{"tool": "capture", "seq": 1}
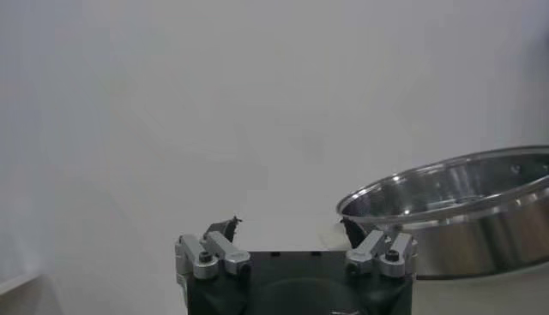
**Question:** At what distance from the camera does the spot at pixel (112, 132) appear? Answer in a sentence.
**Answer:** The spot at pixel (112, 132) sits about 0.662m away.

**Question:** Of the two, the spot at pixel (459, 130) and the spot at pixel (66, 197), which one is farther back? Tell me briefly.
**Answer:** the spot at pixel (459, 130)

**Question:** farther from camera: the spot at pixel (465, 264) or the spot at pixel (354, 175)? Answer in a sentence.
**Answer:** I'd go with the spot at pixel (354, 175).

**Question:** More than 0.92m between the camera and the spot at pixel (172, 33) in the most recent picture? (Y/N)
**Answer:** N

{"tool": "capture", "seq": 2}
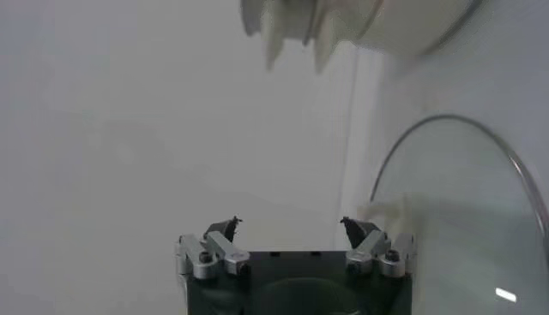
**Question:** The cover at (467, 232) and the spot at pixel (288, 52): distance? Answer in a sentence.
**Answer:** That's roughly 0.519m.

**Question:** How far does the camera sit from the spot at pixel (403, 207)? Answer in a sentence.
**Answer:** The camera is 0.350m from the spot at pixel (403, 207).

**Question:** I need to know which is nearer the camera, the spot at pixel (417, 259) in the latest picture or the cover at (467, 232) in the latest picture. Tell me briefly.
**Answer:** The cover at (467, 232) in the latest picture, I think.

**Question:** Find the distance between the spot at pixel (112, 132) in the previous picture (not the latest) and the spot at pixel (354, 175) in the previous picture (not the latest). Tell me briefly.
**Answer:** About 0.607m, straight-line.

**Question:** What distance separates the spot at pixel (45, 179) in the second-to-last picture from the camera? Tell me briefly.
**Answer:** Approximately 0.647m.

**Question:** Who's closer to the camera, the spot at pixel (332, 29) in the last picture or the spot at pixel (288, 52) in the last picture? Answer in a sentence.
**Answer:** The spot at pixel (332, 29) in the last picture is closer to the camera.

